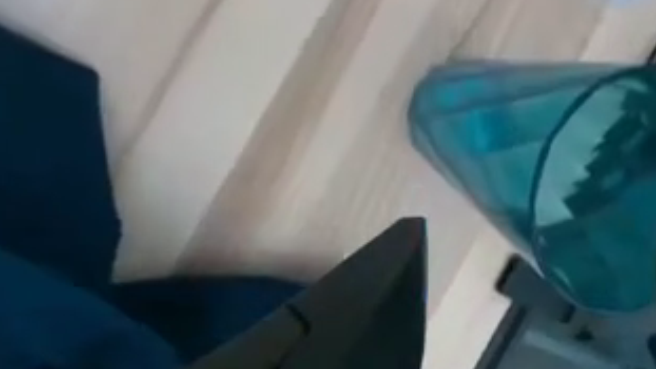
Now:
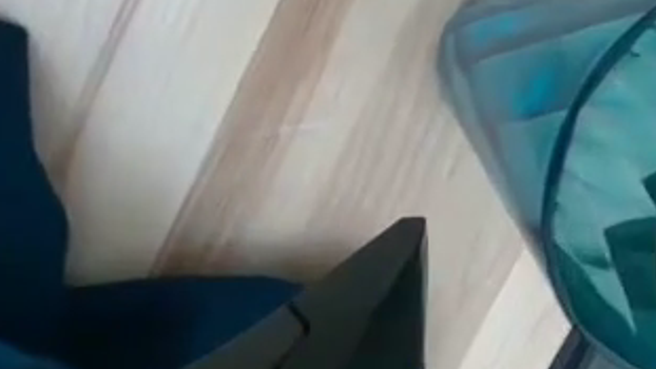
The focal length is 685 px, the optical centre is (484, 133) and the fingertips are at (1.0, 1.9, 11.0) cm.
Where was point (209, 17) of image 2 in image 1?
[241, 71]
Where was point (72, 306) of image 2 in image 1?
[118, 297]
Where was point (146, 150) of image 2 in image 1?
[182, 172]
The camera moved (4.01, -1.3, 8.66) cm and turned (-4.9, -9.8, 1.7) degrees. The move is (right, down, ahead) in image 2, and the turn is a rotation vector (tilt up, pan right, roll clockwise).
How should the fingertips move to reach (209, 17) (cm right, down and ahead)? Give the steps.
Match in image 1: (241, 71)
Lens distortion: small
With the camera's turn undone = (241, 71) rotated by (4.9, 9.8, -1.7) degrees = (362, 21)
Parallax in x = 362 − 209 = 153 px
Pixels from centre = 362 − 484 = -122 px
Depth = (focal length × move right − pixels from centre × move ahead) ÷ parallax = (685 × 4.01 − (-122) × 8.66) ÷ 153 = (2746.85 − (-1056.52)) ÷ 153 = 3803.37 ÷ 153 = 24.9 cm
Right of the camera = (x − centre x) × depth ÷ focal length = (209 − 484) × 24.9 ÷ 685 = -10.0 cm
Down from the camera = (y − centre y) × depth ÷ focal length = (17 − 133) × 24.9 ÷ 685 = -4.2 cm
From the fingertips = (right, down, depth) − fingertips = (-10.0, -4.2, 24.9) − (1.0, 1.9, 11.0) = (-11.0, -6.1, 13.9) cm
Would the fingertips close on that exact spot? no
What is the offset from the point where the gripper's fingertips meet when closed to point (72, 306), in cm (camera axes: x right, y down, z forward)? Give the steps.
Match in image 1: (118, 297)
Lens distortion: small
With the camera's turn undone = (118, 297) rotated by (4.9, 9.8, -1.7) degrees = (265, 235)
Parallax in x = 265 − 72 = 193 px
Pixels from centre = 265 − 484 = -219 px
Depth = (focal length × move right − pixels from centre × move ahead) ÷ parallax = (685 × 4.01 − (-219) × 8.66) ÷ 193 = (2746.85 − (-1896.54)) ÷ 193 = 4643.39 ÷ 193 = 24.1 cm
Right of the camera ≈ -14.6 cm
Down from the camera ≈ 6.2 cm
From the fingertips = (right, down, depth) − fingertips = (-14.6, 6.2, 24.1) − (1.0, 1.9, 11.0) = (-15.6, 4.3, 13.1) cm
Would the fingertips close on that exact spot? no
